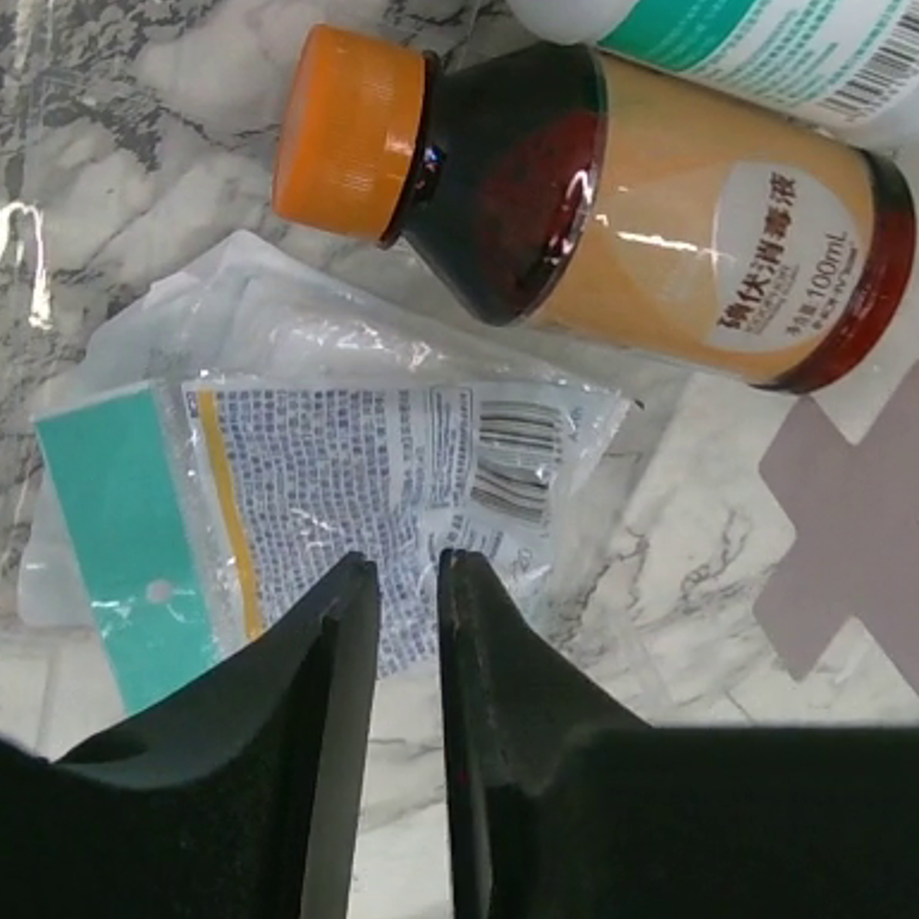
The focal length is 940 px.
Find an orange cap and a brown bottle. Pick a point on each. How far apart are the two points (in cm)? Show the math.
Orange cap: pixel (356, 94), depth ≈ 12.7 cm
Brown bottle: pixel (583, 192), depth ≈ 13.1 cm
Difference across the image ≈ 3.4 cm
Depth difference = 13.1 - 12.7 = 0.4 cm
Total distance = √(difference across the image² + depth difference²) = √(3.4² + 0.4²) = 3.4 cm
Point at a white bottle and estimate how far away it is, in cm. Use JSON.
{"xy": [860, 1], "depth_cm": 12.1}
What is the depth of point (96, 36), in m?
0.148
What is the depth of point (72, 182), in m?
0.160
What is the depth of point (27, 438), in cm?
18.6
